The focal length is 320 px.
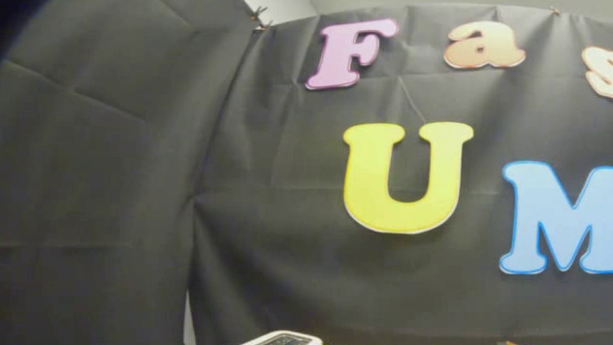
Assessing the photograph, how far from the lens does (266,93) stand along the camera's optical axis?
113.0 cm

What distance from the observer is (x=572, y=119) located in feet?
2.012

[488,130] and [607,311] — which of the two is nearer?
[607,311]

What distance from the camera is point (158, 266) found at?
0.814 m

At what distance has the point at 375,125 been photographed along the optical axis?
0.857 m

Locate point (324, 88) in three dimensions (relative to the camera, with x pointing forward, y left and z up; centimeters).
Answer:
(102.0, -4.4, 32.0)

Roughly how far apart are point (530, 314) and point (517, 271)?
12.6 centimetres

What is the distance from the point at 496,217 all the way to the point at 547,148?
0.864 feet

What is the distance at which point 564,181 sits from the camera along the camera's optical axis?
1.856 ft

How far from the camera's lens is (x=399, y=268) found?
26.96 inches

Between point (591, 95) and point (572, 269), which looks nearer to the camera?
point (572, 269)

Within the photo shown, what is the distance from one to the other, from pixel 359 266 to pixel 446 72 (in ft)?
2.313

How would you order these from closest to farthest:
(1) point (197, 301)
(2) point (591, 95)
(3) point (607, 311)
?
1. (3) point (607, 311)
2. (2) point (591, 95)
3. (1) point (197, 301)

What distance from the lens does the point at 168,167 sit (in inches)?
36.34

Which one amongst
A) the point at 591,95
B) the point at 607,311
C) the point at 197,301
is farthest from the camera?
the point at 197,301

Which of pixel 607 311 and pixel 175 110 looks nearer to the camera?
pixel 607 311

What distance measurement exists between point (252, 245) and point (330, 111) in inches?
20.07

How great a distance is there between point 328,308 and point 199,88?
0.935 m

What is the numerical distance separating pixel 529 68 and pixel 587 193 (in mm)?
488

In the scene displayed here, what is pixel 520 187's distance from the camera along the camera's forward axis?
0.617 m

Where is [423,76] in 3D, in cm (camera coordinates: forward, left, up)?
(87.9, -33.7, 35.3)

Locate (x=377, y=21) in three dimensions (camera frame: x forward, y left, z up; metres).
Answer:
(1.088, -0.221, 0.689)

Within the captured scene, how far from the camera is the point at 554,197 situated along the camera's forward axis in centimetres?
56.7
